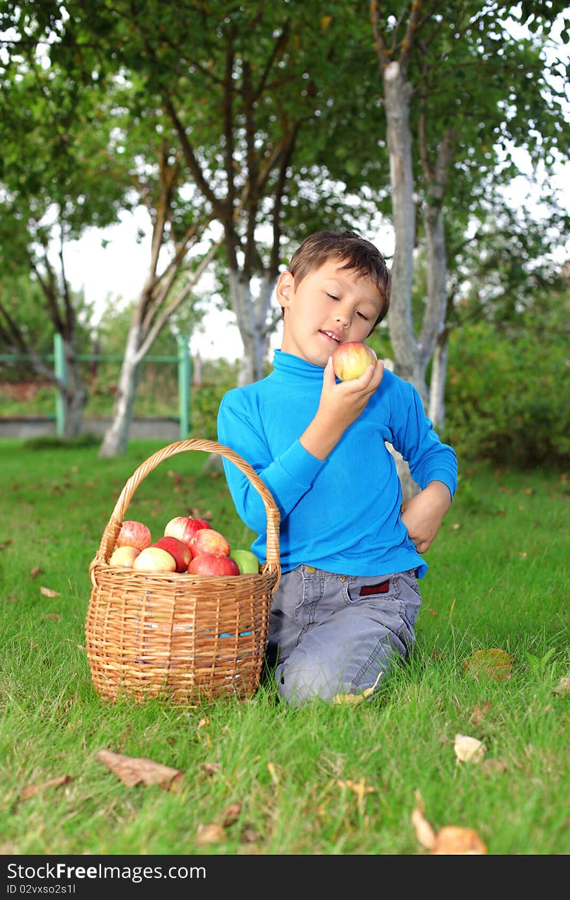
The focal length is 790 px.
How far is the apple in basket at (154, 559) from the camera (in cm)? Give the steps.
Endpoints: (133, 564), (176, 565)
True size ≈ 14.3 cm
Apparent size = √((176 − 133)² + (565 − 564)²) = 43 px
Depth = focal length × true size ÷ apparent size = 790 × 14.3 ÷ 43 = 262.7 cm
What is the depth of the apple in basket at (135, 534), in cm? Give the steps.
Endpoints: (117, 537), (151, 537)
True size ≈ 12.6 cm
Apparent size = 151 − 117 = 34 px
Depth = focal length × true size ÷ apparent size = 790 × 12.6 ÷ 34 = 292.8 cm
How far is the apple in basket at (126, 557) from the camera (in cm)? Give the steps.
Endpoints: (110, 556), (137, 556)
True size ≈ 9.5 cm
Apparent size = 137 − 110 = 27 px
Depth = focal length × true size ÷ apparent size = 790 × 9.5 ÷ 27 = 278.0 cm
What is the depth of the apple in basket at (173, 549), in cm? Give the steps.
Endpoints: (158, 539), (187, 569)
True size ≈ 14.4 cm
Apparent size = √((187 − 158)² + (569 − 539)²) = 42 px
Depth = focal length × true size ÷ apparent size = 790 × 14.4 ÷ 42 = 270.9 cm
